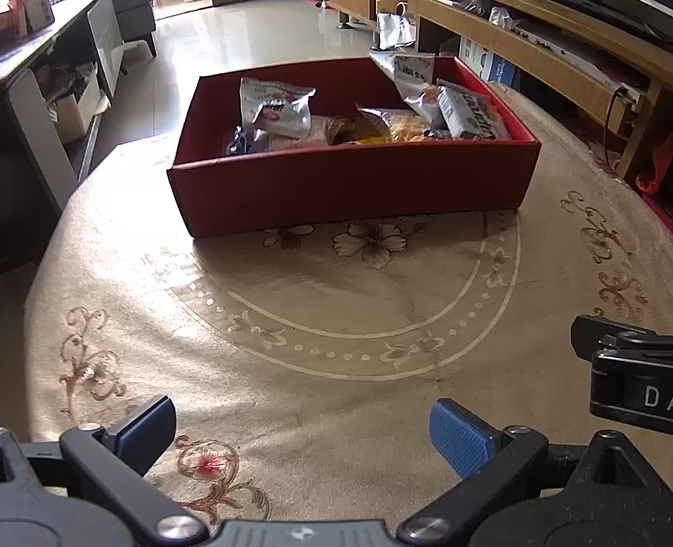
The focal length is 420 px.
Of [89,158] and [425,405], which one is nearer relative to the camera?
[425,405]

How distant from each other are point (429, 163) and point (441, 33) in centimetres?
90.8

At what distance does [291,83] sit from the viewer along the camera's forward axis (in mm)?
401

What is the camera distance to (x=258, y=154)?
0.273 m

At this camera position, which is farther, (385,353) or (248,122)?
(248,122)

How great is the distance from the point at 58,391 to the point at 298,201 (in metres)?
0.218

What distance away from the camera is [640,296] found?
0.282 meters

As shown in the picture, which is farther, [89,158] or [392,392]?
[89,158]

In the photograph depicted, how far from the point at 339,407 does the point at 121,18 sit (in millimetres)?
1698

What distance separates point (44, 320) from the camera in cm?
27.1

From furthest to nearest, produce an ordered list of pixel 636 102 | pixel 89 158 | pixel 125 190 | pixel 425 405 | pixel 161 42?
pixel 161 42
pixel 89 158
pixel 636 102
pixel 125 190
pixel 425 405

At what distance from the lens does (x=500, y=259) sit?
305 millimetres

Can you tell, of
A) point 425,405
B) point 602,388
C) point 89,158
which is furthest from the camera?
point 89,158

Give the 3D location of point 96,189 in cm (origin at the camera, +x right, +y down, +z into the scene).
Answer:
(-24.1, -9.0, 37.4)

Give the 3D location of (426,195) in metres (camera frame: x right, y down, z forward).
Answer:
(0.069, -0.059, 0.314)

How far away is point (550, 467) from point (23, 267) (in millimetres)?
703

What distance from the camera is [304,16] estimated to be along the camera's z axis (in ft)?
5.939

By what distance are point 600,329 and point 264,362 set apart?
187 mm

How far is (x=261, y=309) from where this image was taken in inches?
10.90

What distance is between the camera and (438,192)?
31.4 cm

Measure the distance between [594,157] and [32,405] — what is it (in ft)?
1.892

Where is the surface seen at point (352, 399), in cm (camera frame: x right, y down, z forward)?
(1.0, 7.2, 23.5)

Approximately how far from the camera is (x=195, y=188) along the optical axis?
0.930ft
